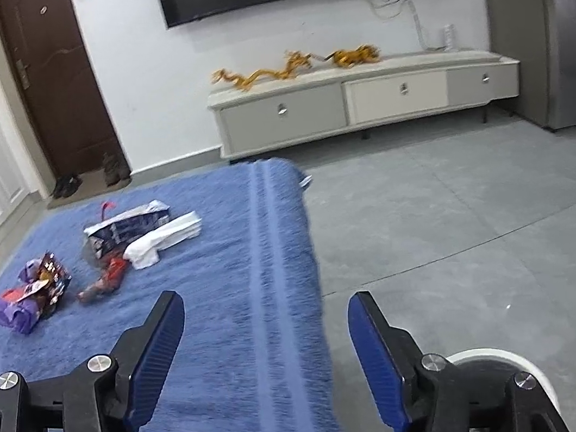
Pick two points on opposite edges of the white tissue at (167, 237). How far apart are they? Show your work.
Physical span ≈ 11.5 cm
Edge pixels: (130, 261), (199, 217)
Span in pixels = sqrt((199 - 130)^2 + (261 - 217)^2) = 82 px
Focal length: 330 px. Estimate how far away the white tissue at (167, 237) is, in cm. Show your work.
Depth = focal length * physical span / span in pixels = 330 * 11.5 / 82 = 46.3 cm
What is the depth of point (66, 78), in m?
2.055
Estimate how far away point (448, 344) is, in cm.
69.6
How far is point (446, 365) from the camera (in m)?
0.071
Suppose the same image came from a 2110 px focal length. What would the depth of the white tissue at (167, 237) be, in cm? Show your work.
Depth = focal length * physical span / span in pixels = 2110 * 11.5 / 82 = 295.9 cm
